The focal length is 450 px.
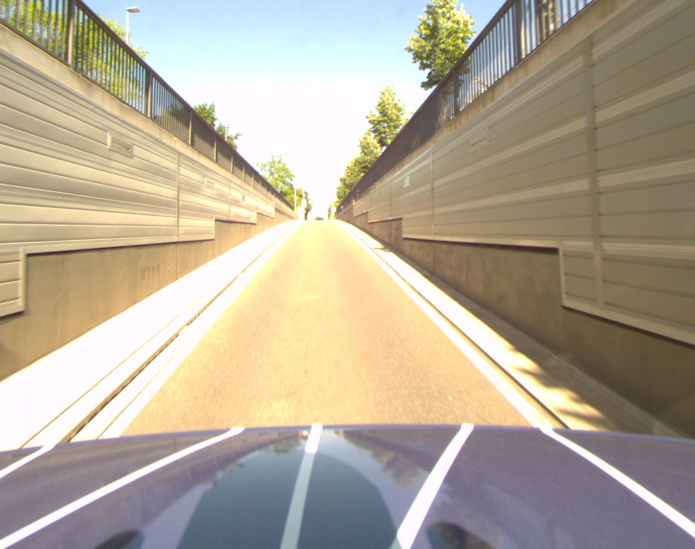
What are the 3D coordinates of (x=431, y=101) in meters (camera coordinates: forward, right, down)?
(8.75, 1.69, -3.52)

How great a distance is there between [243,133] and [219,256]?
51.9m

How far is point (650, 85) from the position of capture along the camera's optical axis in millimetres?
2811

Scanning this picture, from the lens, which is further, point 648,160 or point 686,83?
point 648,160

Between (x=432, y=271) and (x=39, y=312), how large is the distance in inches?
245

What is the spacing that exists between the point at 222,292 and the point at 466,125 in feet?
16.6

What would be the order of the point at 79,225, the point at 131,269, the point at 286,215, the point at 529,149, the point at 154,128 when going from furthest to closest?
the point at 286,215 → the point at 154,128 → the point at 131,269 → the point at 79,225 → the point at 529,149

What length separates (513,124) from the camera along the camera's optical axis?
4804 millimetres

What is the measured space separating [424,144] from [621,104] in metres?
6.96

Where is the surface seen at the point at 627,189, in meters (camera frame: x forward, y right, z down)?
(3.11, 1.89, -0.59)

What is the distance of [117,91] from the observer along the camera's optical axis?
5.98 metres

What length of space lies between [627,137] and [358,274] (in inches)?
284

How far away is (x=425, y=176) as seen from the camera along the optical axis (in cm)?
885

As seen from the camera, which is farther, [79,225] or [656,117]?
[79,225]

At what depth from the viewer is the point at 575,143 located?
368 cm

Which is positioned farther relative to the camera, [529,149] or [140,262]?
[140,262]

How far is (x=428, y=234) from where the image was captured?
888cm

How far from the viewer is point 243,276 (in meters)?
9.88

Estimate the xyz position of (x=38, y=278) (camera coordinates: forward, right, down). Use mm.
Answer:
(4187, -3006, 35)

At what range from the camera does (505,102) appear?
16.7 ft

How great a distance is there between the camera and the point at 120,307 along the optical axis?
6.03m

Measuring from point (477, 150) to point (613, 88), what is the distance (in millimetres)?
2832

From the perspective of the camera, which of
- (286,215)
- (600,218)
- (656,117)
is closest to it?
(656,117)
